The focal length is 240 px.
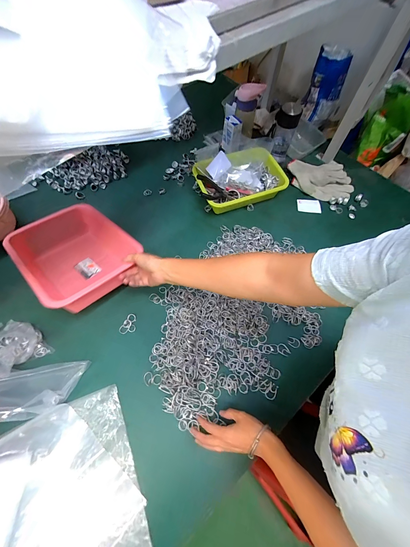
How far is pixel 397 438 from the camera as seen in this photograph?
19.4 centimetres

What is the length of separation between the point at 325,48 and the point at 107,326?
7.668ft

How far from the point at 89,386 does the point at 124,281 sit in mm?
258

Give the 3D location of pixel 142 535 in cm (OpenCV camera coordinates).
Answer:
(-11.4, 47.7, 44.0)

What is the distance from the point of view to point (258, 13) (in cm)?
35.4

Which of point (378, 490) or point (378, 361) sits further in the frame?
point (378, 361)

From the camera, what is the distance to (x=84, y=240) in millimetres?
693

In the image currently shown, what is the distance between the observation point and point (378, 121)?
4.707 ft

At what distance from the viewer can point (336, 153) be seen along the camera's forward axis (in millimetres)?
889

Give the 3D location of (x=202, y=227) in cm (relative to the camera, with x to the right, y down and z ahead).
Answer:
(-0.6, -14.4, 75.1)

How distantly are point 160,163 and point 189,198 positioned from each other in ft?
0.623

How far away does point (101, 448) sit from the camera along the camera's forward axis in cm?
50.1

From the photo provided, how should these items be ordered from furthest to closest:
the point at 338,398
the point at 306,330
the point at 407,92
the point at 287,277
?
the point at 407,92, the point at 306,330, the point at 287,277, the point at 338,398

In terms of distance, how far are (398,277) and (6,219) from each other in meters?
0.885

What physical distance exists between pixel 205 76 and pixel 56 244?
564 mm

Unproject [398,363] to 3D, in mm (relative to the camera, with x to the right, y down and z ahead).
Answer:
(173, 80, 216)

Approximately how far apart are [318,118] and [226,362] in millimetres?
2289

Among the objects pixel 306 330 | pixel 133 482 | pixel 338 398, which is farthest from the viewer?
pixel 306 330

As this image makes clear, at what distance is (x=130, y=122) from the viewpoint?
0.370m

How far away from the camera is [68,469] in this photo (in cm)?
48.3

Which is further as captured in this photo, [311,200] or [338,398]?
[311,200]

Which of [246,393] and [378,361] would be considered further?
[246,393]

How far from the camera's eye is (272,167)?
0.816 metres
